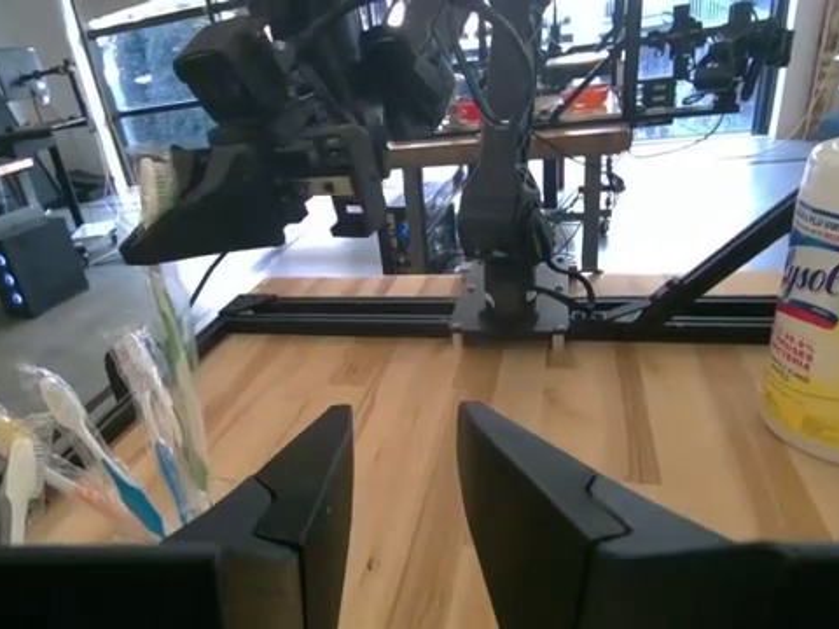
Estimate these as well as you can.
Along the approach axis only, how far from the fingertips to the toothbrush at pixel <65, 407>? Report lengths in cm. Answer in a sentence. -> Counting only the direction the gripper points, the toothbrush at pixel <65, 407> is ahead of the jaw tips by 16.5 cm.
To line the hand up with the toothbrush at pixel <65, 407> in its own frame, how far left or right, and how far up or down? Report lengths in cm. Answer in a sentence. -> The alignment correction needed for the toothbrush at pixel <65, 407> in the tool frame is 16.4 cm left and 8.9 cm down.
